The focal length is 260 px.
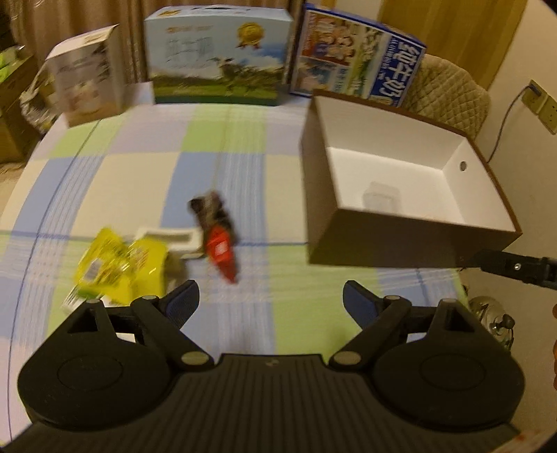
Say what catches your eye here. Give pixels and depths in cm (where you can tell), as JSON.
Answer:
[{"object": "yellow packet", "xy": [120, 266], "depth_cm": 23.5}, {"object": "clear plastic case", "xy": [381, 196]}, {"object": "small white box", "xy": [85, 75], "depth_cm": 34.5}, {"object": "quilted chair", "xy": [448, 92], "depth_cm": 56.1}, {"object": "cable", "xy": [511, 105]}]

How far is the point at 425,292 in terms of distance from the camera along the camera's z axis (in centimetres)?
32.4

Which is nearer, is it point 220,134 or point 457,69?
point 220,134

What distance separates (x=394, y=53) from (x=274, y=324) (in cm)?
57.8

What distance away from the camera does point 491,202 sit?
0.343 meters

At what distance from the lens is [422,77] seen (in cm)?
52.2

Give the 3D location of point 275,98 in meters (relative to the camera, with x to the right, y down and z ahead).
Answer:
(0.006, -0.264, 0.514)

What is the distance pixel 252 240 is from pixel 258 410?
297 mm

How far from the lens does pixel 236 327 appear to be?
10.70 inches

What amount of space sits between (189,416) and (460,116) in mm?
930

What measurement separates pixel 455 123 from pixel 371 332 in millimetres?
876

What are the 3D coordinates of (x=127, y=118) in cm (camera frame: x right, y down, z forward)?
(-30.4, -21.7, 45.4)

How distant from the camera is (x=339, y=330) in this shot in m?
0.283

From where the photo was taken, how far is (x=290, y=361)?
0.060 m

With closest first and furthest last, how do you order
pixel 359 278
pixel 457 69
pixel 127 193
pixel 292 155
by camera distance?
pixel 359 278 → pixel 127 193 → pixel 292 155 → pixel 457 69

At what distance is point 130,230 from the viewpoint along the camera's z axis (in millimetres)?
320

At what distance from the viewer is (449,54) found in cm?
50.2

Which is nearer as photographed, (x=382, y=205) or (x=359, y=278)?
(x=359, y=278)
